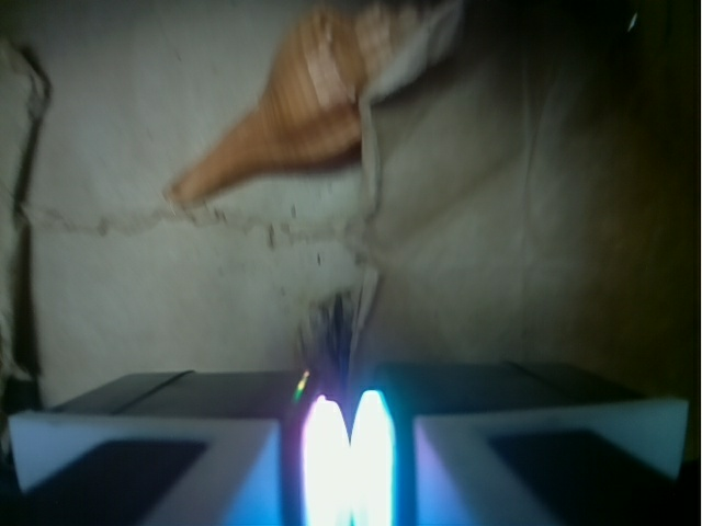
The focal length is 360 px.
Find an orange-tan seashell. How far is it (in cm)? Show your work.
Location: (303, 125)
Edge pixels: (266, 87), (350, 152)
Size in the image = sqrt((350 - 266)^2 + (152 - 87)^2) = 106 px
Actual size: about 2.6 cm
Distance from the camera = focal length * actual size / size in the image = 360 * 2.6 / 106 = 8.8 cm
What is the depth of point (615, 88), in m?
0.08
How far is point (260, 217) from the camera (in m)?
0.11
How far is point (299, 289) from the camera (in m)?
0.11
